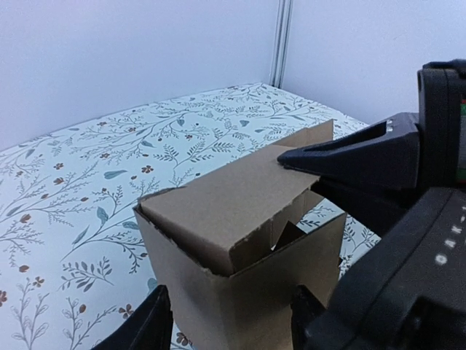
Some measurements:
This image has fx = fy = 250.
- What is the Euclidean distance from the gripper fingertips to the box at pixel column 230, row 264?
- 1.2 in.
